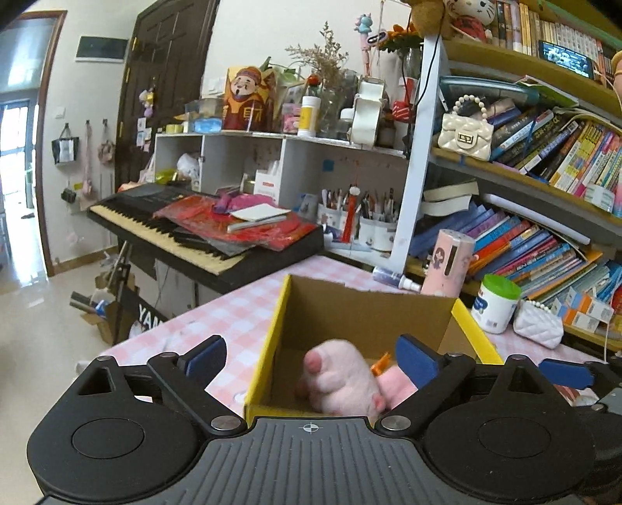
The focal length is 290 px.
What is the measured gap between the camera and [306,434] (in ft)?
0.18

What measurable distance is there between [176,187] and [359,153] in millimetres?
763

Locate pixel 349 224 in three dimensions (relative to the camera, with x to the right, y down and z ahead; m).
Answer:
(0.094, -0.110, 0.733)

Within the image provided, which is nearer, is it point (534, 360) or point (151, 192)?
point (534, 360)

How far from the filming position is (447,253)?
542 millimetres

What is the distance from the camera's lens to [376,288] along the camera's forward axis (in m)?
0.65

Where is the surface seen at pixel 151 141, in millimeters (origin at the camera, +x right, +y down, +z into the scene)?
(-1104, -869, 1630)

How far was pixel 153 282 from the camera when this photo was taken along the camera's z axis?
6.230 ft

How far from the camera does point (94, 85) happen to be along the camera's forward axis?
1.50 m

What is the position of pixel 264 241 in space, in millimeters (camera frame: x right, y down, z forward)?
(-110, -61, 661)

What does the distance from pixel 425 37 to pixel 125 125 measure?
229.5 cm

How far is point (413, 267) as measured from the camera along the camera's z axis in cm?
69.5

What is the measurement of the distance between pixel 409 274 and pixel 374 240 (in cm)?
20.9

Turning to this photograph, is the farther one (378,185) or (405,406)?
(378,185)

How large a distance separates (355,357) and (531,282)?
60.2 cm

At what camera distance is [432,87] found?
52.7 centimetres

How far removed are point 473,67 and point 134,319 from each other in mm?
1672

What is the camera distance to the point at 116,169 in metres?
1.99

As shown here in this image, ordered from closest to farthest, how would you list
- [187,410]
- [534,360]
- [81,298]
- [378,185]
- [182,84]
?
[187,410]
[534,360]
[378,185]
[81,298]
[182,84]

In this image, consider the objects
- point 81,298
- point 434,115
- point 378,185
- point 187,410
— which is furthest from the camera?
point 81,298

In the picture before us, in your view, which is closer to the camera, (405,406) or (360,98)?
(405,406)

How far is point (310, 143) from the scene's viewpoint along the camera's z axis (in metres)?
0.95

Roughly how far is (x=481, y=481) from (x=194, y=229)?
28.66 inches
